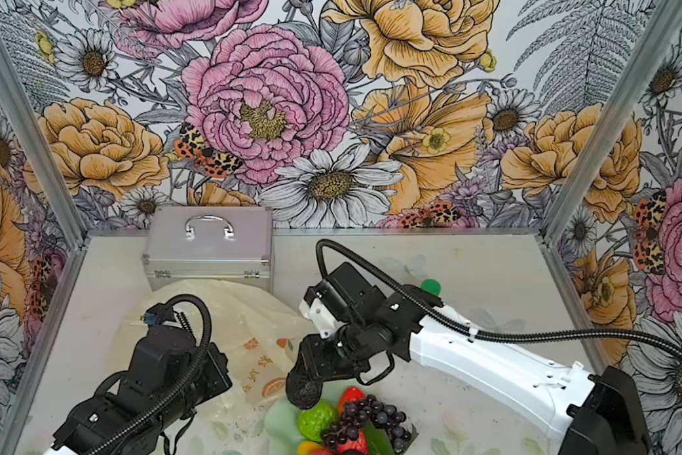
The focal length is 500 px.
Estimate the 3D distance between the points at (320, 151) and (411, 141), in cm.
20.3
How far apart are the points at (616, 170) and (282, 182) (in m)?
0.718
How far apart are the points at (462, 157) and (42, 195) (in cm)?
95.7
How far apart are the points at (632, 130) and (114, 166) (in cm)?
110.0
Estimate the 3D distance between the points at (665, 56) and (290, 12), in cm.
68.7
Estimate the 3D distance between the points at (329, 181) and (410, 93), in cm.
26.6
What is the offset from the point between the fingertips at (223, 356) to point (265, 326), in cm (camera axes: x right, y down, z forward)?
5.7, -3.3, 12.9
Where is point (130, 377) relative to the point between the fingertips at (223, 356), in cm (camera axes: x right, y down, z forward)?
-7.2, -1.0, -21.4
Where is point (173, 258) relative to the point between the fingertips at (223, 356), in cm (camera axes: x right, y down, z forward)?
-13.2, -16.0, 22.8
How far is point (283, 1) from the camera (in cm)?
88.4
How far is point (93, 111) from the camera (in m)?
1.038
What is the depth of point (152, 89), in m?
1.002
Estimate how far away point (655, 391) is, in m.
0.930
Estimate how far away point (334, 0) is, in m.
0.879
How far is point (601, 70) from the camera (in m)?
0.977
